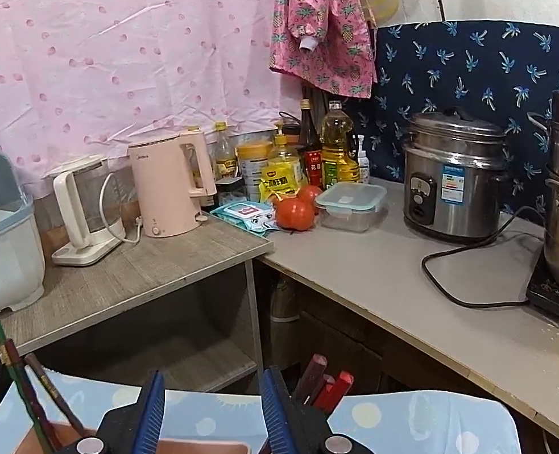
From the lens, the spot at (397, 361) is about 62.1 cm away.
From the viewpoint of this photo, the spot at (86, 230) is 69.1 cm away.
The depth of the spot at (501, 328) is 45.6 cm.
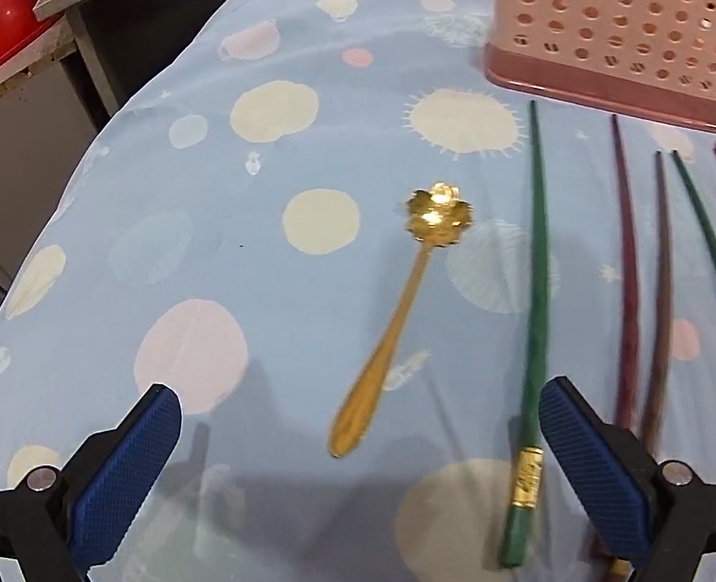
From the lens, the spot at (38, 342) is about 16.2 cm away.
From the viewpoint of this photo, the spot at (432, 106) is 23.4 cm away.
The depth of the spot at (622, 504) is 6.7 cm.
